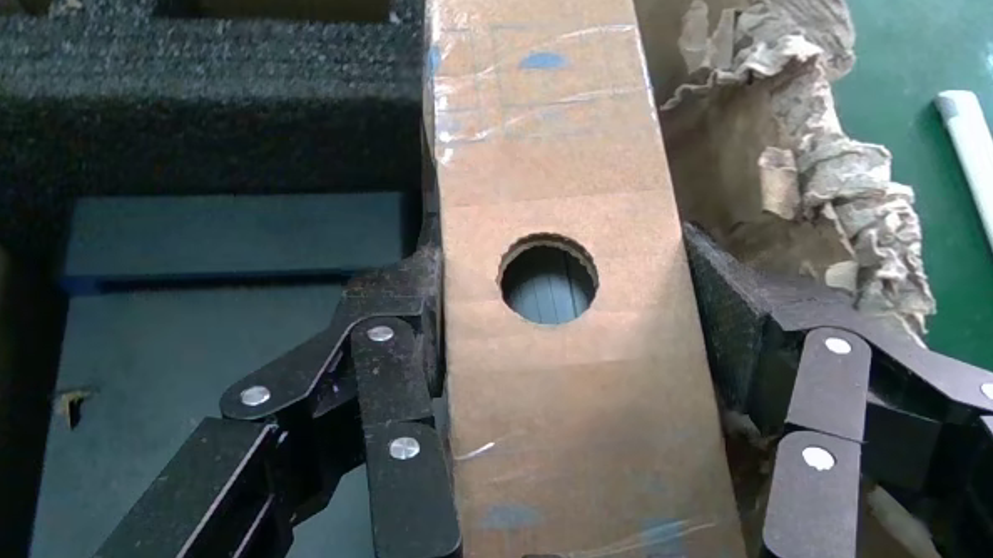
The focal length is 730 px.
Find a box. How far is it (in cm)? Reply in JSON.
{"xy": [585, 428], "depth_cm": 12.9}
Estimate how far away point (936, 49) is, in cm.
171.6
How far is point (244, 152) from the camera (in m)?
0.320
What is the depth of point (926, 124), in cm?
164.0
